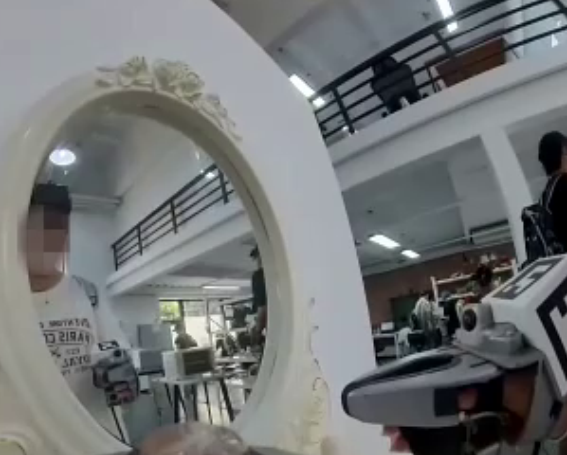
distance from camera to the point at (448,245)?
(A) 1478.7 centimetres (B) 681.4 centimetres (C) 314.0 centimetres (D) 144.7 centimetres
B

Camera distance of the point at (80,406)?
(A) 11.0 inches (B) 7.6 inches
B

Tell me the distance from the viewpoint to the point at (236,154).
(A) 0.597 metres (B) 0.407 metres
A

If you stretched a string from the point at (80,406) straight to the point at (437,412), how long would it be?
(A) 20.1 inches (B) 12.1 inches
B

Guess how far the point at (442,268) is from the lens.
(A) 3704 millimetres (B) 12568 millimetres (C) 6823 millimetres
C

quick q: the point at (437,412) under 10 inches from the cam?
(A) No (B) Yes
B

